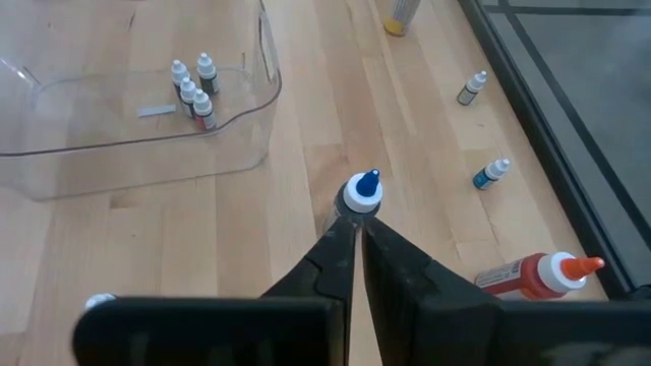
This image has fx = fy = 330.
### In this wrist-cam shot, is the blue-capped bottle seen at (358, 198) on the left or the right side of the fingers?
Right for the blue-capped bottle seen at (358, 198).

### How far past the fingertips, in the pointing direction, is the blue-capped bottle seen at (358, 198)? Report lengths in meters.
It's 0.122 meters.

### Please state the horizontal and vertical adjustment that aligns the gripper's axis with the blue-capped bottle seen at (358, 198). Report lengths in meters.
Move 0.013 meters right and 0.038 meters down.

